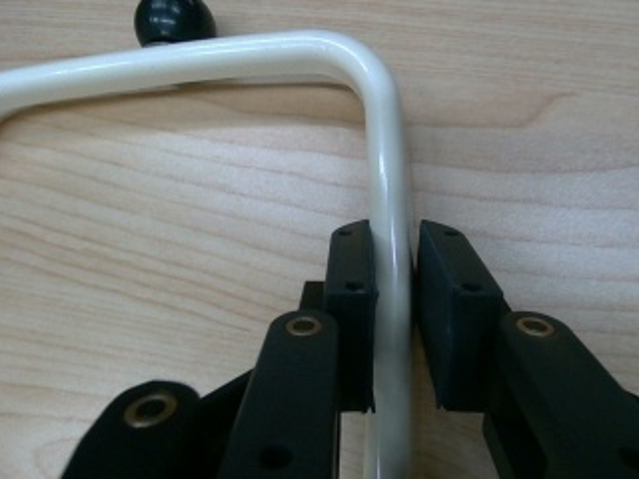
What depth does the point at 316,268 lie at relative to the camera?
121 mm

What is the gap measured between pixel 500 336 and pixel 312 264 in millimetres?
63

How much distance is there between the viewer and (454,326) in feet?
0.237

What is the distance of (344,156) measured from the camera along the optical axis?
0.428 feet

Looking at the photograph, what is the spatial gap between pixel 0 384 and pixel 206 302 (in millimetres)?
66

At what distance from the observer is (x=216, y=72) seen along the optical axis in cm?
12.8

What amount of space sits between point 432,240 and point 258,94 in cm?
8.6

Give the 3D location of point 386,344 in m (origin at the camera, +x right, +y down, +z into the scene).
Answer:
(0.014, 0.021, 0.088)

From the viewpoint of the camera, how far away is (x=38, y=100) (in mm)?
159

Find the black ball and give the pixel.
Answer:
[174, 18]

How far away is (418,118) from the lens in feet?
0.423

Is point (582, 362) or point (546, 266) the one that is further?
point (546, 266)

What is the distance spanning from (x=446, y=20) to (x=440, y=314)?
0.346 ft

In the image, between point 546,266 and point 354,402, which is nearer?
point 354,402

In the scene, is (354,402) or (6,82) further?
(6,82)

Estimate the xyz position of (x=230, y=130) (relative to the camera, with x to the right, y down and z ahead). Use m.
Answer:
(-0.028, -0.035, 0.143)

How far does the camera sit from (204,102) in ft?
0.488

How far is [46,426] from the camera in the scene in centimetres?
12.5
